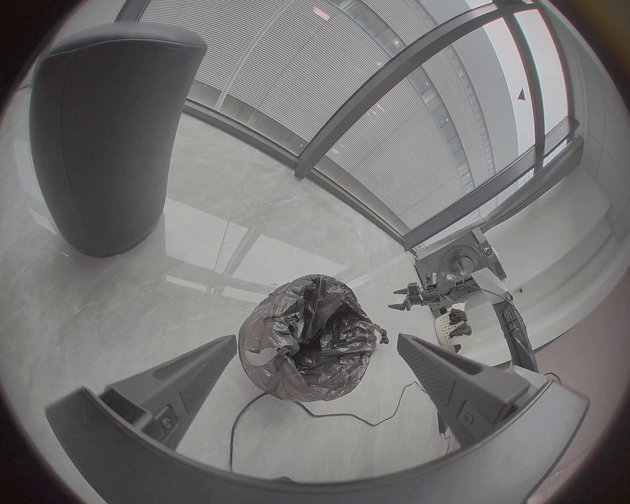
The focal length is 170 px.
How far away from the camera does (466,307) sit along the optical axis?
125.2cm

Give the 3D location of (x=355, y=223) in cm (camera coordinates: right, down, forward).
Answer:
(30.4, -22.1, 123.6)

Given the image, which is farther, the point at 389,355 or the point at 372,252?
the point at 372,252

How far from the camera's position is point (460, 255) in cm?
134.5

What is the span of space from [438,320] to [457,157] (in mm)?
1461

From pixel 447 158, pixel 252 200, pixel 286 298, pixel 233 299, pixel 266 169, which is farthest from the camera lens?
pixel 447 158

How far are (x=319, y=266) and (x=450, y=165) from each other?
136.8 centimetres

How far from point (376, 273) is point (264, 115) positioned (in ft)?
3.93

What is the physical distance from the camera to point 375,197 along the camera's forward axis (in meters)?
1.38

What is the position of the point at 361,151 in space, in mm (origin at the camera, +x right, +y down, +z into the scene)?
(317, -691, 1020)

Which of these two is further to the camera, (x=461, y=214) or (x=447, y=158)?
(x=461, y=214)

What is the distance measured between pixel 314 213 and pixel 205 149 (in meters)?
0.64

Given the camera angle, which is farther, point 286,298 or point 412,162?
point 412,162

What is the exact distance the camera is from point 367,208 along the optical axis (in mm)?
1474

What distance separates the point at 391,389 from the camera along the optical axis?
2.073 feet

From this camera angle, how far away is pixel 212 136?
68.8cm

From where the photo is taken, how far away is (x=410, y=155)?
1028 mm

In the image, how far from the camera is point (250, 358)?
0.709 ft

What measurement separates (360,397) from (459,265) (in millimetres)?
1551

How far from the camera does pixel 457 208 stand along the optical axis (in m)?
1.36

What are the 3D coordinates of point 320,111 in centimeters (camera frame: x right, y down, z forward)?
(3.4, -82.8, 81.3)

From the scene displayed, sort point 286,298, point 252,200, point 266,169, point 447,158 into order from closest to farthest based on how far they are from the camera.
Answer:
point 286,298 < point 252,200 < point 266,169 < point 447,158

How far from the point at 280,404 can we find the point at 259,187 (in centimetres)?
81.8
